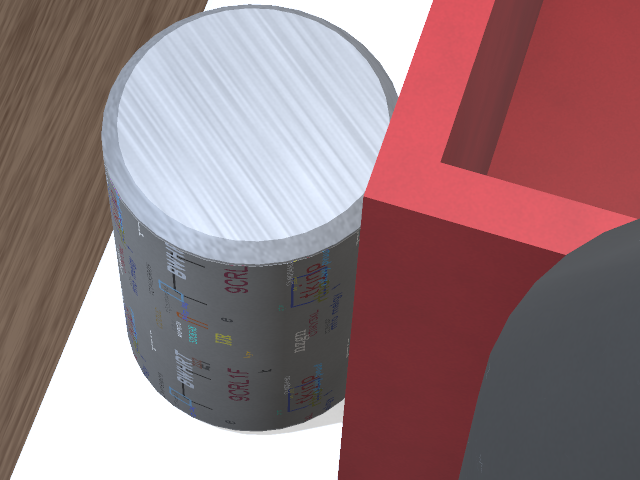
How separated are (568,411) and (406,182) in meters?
0.120

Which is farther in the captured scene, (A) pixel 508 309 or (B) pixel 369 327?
(B) pixel 369 327

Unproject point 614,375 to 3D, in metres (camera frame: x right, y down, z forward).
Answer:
(0.042, 0.019, 0.289)

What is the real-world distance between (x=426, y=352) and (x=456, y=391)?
18 mm

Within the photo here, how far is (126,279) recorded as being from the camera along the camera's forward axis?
0.526 m

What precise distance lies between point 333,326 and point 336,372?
0.105ft

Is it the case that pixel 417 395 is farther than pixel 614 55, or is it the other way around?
pixel 614 55

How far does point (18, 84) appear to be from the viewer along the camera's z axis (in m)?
1.735

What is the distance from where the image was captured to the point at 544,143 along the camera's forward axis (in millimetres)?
609

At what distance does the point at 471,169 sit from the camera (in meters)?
0.521

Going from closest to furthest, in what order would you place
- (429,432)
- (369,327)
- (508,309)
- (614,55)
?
1. (508,309)
2. (369,327)
3. (429,432)
4. (614,55)

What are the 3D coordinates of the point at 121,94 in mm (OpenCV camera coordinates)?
(-48, -35, 490)

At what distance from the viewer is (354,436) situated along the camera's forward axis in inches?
20.34

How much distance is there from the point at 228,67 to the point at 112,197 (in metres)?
0.043

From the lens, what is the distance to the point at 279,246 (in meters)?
0.473

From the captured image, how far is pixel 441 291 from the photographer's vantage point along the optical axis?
0.433m

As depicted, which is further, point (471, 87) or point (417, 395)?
point (417, 395)

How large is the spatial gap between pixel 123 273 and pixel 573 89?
0.168 m

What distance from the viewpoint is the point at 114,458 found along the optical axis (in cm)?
56.3

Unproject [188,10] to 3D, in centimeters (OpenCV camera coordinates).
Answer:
(-11.6, -20.2, 177.5)

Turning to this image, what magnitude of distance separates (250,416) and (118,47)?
123.0cm

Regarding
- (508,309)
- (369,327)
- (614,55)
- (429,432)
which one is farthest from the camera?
(614,55)

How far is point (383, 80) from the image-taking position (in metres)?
0.496
